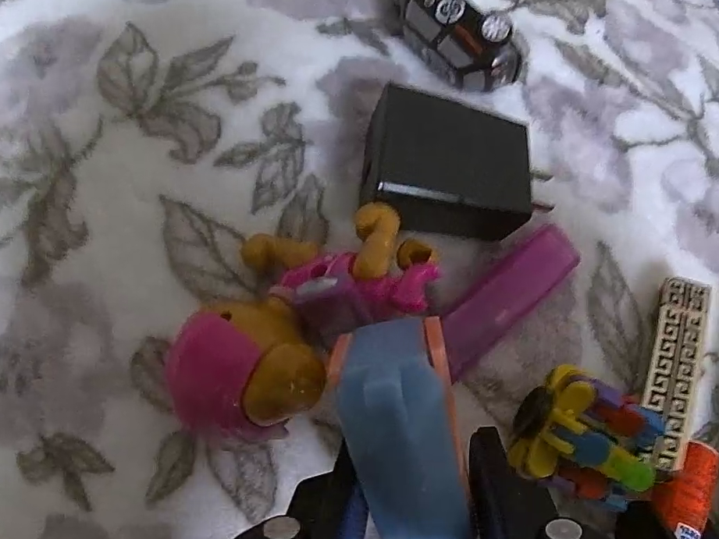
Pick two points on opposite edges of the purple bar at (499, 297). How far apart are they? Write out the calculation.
Real size ≈ 2.0 cm
Edges: (481, 277), (521, 321)
Apparent size = √((521 − 481)² + (321 − 277)²) = 59 px
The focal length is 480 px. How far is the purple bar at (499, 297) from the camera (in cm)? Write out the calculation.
Distance from the camera = focal length × real size ÷ apparent size = 480 × 2.0 ÷ 59 = 16.3 cm
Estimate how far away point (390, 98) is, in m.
0.136
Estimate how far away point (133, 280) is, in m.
0.133
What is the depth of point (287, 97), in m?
0.158
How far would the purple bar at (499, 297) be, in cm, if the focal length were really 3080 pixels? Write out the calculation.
Distance from the camera = focal length × real size ÷ apparent size = 3080 × 2.0 ÷ 59 = 104.4 cm
